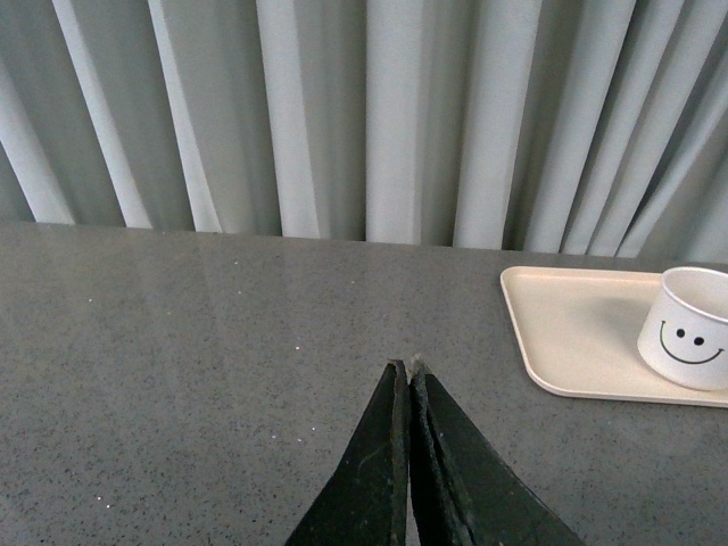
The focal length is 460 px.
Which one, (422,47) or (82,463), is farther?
(422,47)

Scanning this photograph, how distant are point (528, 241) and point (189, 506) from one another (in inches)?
21.65

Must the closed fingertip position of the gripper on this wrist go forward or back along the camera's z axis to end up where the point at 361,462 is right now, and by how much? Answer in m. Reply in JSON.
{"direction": "back", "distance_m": 0.034}

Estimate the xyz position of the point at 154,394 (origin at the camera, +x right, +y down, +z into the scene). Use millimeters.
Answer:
(-194, 106, 419)

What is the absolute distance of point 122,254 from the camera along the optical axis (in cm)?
66.0

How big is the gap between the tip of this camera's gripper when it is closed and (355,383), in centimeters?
33.9

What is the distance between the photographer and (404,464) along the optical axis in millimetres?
70

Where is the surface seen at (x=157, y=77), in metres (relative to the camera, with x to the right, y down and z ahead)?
(-0.274, -0.269, 0.601)

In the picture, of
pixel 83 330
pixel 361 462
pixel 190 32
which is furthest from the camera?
pixel 190 32

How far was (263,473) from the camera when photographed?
34.7 cm

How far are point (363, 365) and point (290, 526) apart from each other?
0.172 m

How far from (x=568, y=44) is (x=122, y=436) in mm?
610

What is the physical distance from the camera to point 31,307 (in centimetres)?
54.1

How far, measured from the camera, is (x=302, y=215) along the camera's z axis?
68.1 centimetres

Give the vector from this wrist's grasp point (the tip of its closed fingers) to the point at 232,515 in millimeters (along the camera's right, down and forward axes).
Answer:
(-101, 145, 216)

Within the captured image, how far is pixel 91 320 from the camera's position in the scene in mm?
521

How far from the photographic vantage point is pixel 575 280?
0.599 meters

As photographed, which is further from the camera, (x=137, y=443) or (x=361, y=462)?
(x=137, y=443)

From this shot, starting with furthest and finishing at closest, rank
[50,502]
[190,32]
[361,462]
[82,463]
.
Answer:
[190,32] > [82,463] > [50,502] > [361,462]

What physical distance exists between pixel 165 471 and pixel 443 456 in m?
0.345

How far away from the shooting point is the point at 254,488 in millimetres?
337

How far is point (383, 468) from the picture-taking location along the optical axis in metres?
0.067

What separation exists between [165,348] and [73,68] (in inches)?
16.60

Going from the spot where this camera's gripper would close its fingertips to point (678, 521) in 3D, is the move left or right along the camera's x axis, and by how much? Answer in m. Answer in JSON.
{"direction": "right", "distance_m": 0.214}

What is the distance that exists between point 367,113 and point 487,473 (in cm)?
58.4

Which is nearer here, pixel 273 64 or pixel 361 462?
pixel 361 462

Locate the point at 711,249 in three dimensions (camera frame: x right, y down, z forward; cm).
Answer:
(48.6, -4.2, 62.7)
